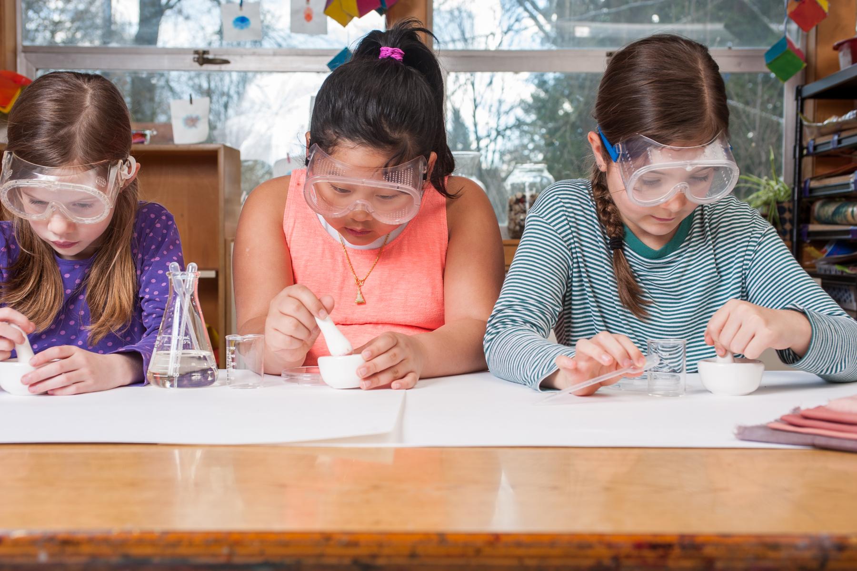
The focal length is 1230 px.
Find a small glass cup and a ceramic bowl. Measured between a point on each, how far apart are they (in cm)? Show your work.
Small glass cup: at (668, 367), depth ≈ 135.0 cm
Ceramic bowl: at (731, 376), depth ≈ 132.2 cm
Gap across the image ≈ 6.3 cm
Depth gap = 135.0 - 132.2 = 2.8 cm
Total distance = √(gap across the image² + depth gap²) = √(6.3² + 2.8²) = 6.9 cm
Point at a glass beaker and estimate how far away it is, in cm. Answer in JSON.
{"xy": [183, 339], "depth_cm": 137.7}
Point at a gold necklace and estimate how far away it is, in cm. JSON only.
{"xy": [355, 274], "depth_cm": 169.3}
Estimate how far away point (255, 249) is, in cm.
166.1
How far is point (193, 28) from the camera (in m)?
3.420
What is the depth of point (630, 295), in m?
1.596
